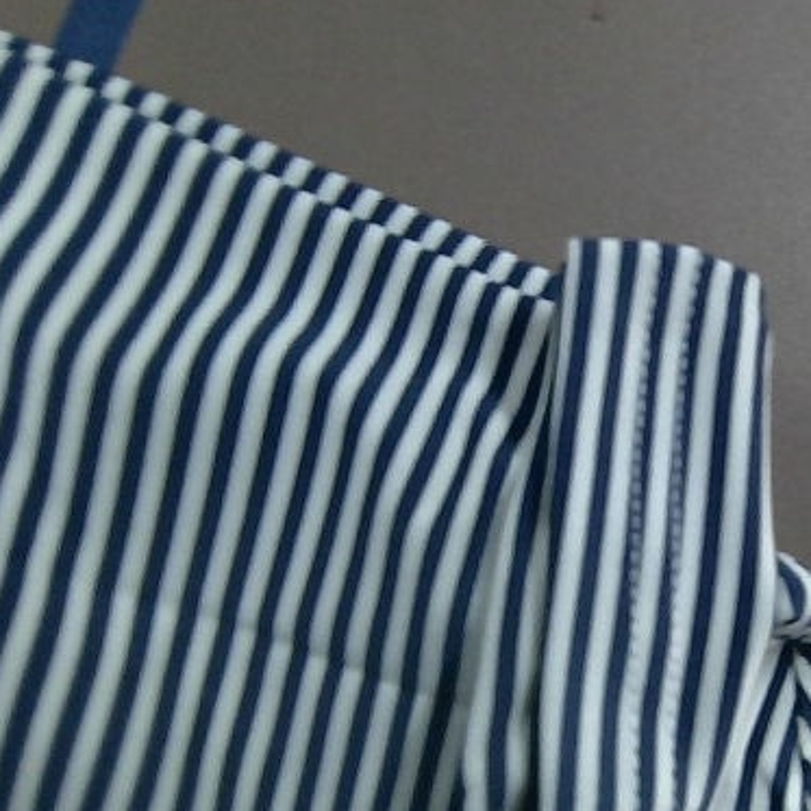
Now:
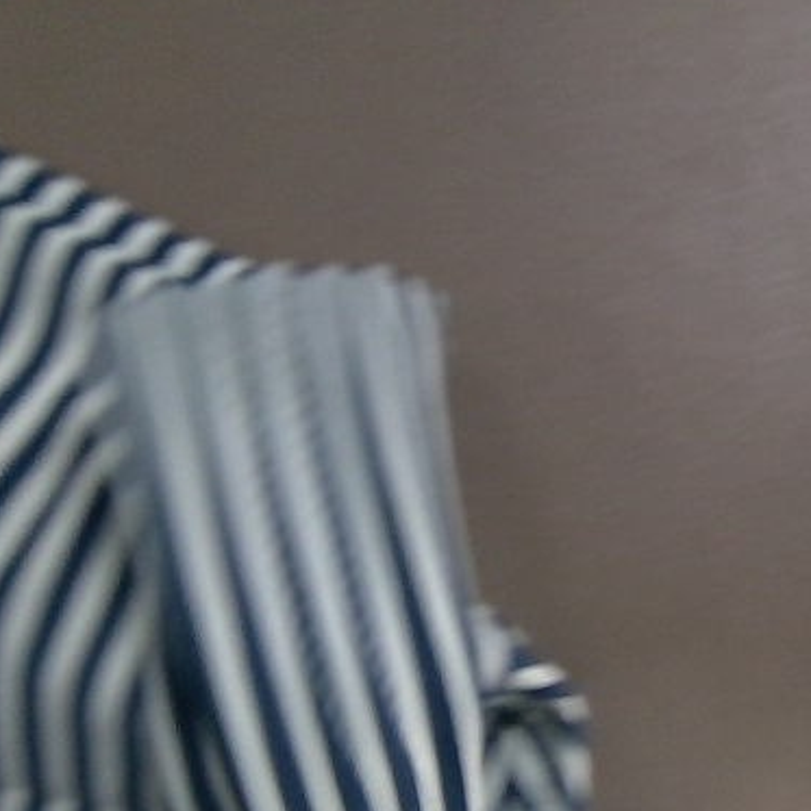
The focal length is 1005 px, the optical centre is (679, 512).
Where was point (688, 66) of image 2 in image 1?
out of view
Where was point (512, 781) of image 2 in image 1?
[801, 697]
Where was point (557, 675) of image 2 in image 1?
out of view
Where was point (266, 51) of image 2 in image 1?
[610, 87]
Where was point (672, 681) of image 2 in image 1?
out of view
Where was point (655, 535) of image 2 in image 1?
out of view
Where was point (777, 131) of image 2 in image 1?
out of view
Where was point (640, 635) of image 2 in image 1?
out of view
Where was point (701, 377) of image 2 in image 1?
out of view
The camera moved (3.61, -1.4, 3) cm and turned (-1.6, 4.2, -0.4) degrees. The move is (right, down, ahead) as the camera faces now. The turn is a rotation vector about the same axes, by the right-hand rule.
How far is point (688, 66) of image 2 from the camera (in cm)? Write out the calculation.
Match in image 1: out of view, so can't triangulate
Depth by eye ≈ 16.6 cm
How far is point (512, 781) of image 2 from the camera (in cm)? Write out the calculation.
Match in image 1: (801, 697)
Lens distortion: small
Without the rotation = (801, 697) rotated by (1.6, -4.2, 0.4) degrees = (725, 668)
Parallax in x = 725 - 512 = 213 px
Pixels from centre = 725 - 679 = 46 px
Depth = (focal length * move right - pixels from centre * move ahead) / parallax = (1005 * 3.61 - 46 * 3) / 213 = (3628.05 - 138) / 213 = 3490.05 / 213 = 16.4 cm
